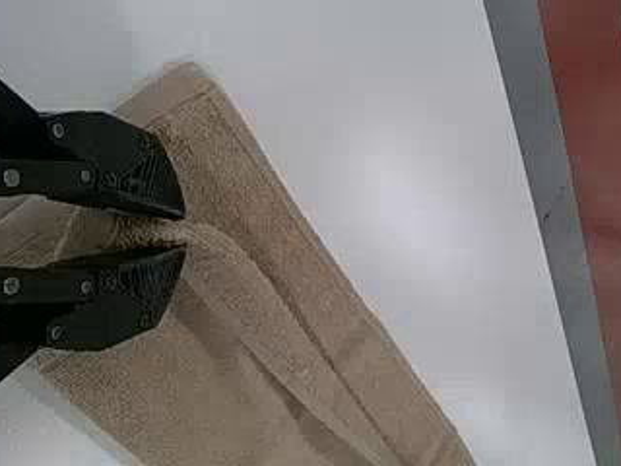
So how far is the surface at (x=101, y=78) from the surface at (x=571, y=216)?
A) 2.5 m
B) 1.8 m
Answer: A
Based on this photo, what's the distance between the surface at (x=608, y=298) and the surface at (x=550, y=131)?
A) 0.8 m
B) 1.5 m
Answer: B
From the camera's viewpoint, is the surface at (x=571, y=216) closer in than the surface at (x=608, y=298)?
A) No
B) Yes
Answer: B
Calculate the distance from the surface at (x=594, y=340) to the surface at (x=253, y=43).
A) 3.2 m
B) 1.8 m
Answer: A
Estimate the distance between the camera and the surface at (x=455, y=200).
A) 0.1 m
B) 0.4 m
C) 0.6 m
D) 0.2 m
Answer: B
